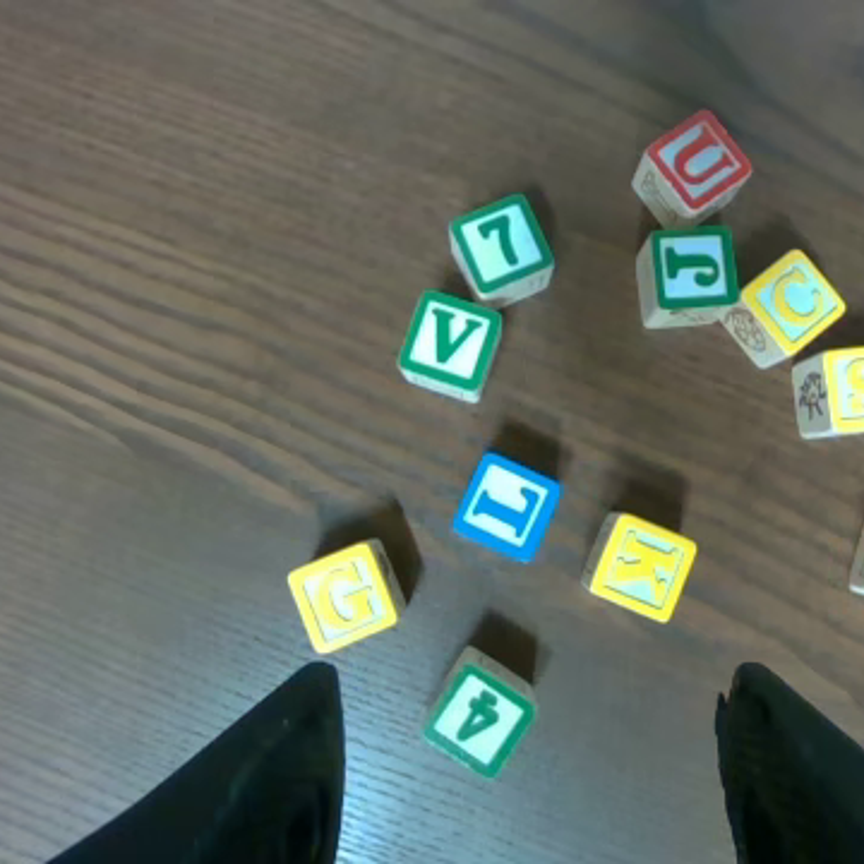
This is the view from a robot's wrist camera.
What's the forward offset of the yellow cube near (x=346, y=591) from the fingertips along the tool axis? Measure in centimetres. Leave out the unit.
14.4
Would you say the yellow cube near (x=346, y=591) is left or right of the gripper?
left
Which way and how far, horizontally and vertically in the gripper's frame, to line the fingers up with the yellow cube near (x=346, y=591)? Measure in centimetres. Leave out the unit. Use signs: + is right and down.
-6.1, 9.4
